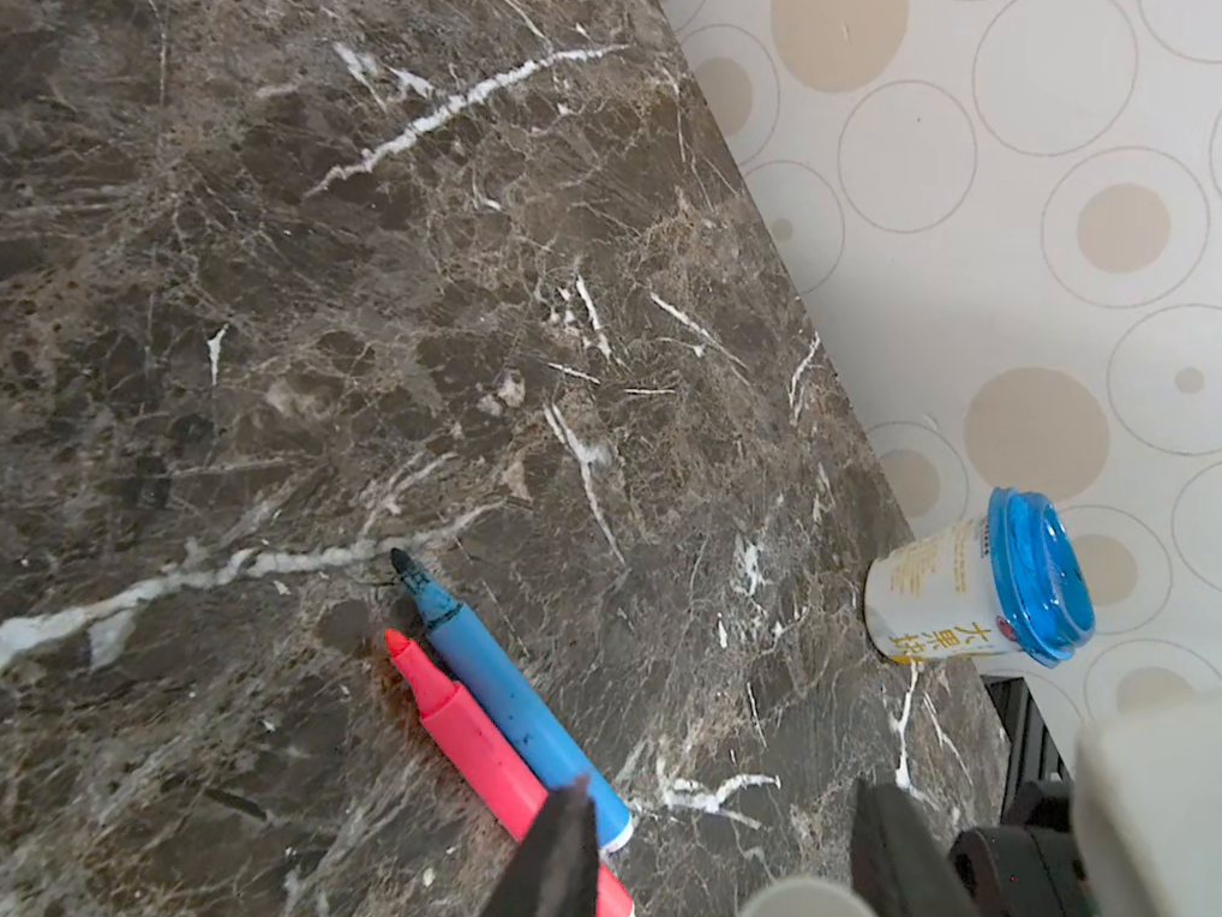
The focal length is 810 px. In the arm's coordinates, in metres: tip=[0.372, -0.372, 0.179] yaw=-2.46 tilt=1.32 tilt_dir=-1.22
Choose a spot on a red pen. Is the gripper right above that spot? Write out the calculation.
Red pen: pixel (455, 719)
Going straight down, the gripper lands at: (721, 828)
Offset right in the image ~ 0.060 m, ignoring height (the point only appears left of the landing spot because of the viewpoint)
Offset up in the image ~ 0.057 m
Image right, in the arm's axes = (cos(yaw), sin(yaw)) = (cos(-2.46), sin(-2.46)) = (-0.777, -0.630)
Image up, in the arm's axes = (-sin(yaw), cos(yaw)) = (0.630, -0.777)
Move = offset right * image right + offset up * image up = 0.060 * (-0.777, -0.630) + 0.057 * (0.630, -0.777) = (-0.011, -0.082) m
New position = tip + move = (0.372, -0.372) + (-0.011, -0.082) = (0.361, -0.454) m
Length of the move = sqrt((-0.011)**2 + (-0.082)**2) = 0.083 m
Lined up (within 0.02 m)? 0.083 >= 0.02, so no
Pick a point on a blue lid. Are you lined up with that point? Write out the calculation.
Blue lid: pixel (1038, 574)
Going straight down, the gripper lands at: (721, 828)
Offset right in the image ~ 0.342 m
Offset up in the image ~ 0.176 m
Image right, in the arm's axes = (cos(yaw), sin(yaw)) = (cos(-2.46), sin(-2.46)) = (-0.777, -0.630)
Image up, in the arm's axes = (-sin(yaw), cos(yaw)) = (0.630, -0.777)
Move = offset right * image right + offset up * image up = 0.342 * (-0.777, -0.630) + 0.176 * (0.630, -0.777) = (-0.155, -0.352) m
New position = tip + move = (0.372, -0.372) + (-0.155, -0.352) = (0.217, -0.724) m
Length of the move = sqrt((-0.155)**2 + (-0.352)**2) = 0.385 m
Lined up (within 0.02 m)? 0.385 >= 0.02, so no
